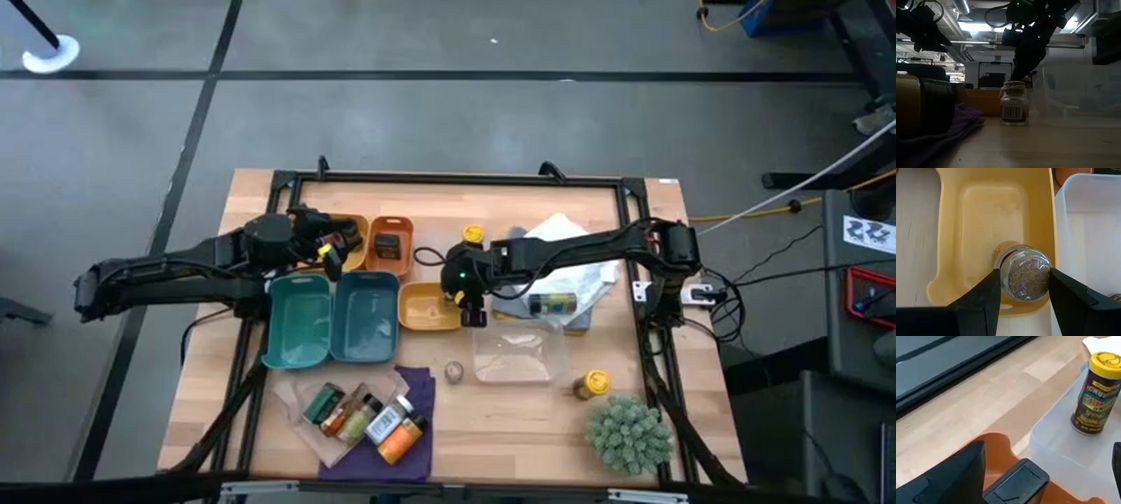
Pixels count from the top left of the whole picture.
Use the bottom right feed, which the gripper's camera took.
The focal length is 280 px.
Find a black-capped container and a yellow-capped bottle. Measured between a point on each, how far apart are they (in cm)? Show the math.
Black-capped container: pixel (1013, 497), depth ≈ 21.9 cm
Yellow-capped bottle: pixel (1100, 392), depth ≈ 35.3 cm
Difference in the image plane ≈ 14.1 cm
Depth difference = 35.3 - 21.9 = 13.4 cm
Total distance = √(difference in the image plane² + depth difference²) = √(14.1² + 13.4²) = 19.5 cm
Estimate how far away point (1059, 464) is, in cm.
31.3
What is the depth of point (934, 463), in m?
0.34
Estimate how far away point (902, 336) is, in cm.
224.7
